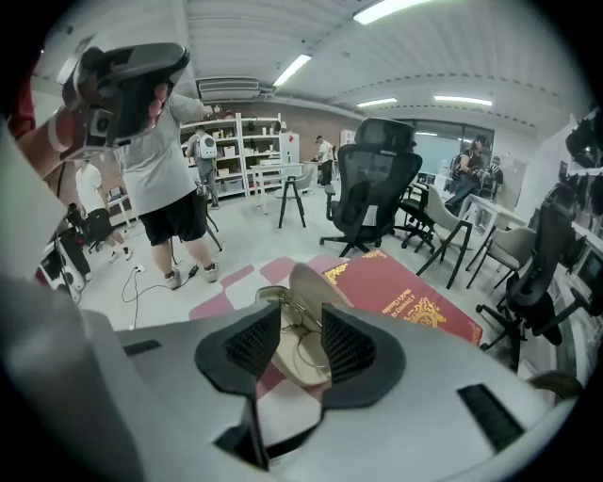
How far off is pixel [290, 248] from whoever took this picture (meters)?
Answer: 1.49
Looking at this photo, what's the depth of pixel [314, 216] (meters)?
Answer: 2.13
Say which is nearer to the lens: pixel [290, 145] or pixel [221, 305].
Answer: pixel [221, 305]
